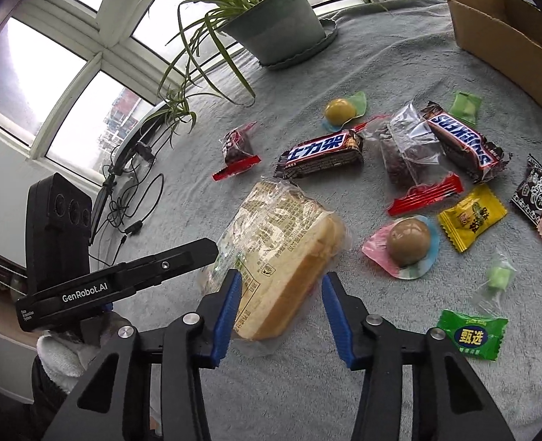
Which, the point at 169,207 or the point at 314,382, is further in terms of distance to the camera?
the point at 169,207

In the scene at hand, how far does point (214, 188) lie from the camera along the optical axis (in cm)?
26.7

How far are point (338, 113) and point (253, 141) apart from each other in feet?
0.368

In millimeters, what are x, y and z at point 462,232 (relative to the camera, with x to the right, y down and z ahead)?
(110, 7, 94)

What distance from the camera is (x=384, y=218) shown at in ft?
0.440

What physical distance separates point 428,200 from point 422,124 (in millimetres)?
49

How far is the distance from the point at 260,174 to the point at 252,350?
0.535 ft

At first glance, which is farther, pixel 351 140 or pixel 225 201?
pixel 225 201

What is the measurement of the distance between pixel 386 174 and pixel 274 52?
253 mm

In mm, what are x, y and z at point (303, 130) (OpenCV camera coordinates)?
(32, -89, 209)

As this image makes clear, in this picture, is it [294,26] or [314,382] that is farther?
[294,26]

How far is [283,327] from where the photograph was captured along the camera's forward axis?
0.452ft

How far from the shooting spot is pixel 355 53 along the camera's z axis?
0.207 meters

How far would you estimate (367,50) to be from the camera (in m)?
0.197

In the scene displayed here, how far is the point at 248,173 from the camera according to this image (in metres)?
0.236

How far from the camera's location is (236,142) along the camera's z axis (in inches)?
8.70

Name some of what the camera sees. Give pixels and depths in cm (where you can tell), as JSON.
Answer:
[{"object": "green pot", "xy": [281, 26], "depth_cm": 21.5}, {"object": "green candy", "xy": [470, 339]}, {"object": "open cardboard box", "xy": [510, 37]}]

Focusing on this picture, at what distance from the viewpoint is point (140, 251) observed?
35.4cm
